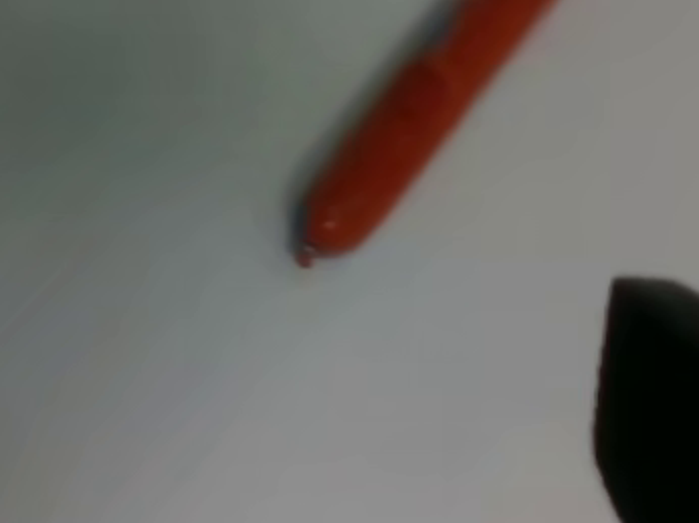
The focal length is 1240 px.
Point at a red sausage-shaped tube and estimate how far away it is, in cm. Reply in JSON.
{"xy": [421, 108], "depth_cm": 41.2}
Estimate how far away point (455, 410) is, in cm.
40.6
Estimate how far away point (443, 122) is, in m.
0.414
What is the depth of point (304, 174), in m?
0.430
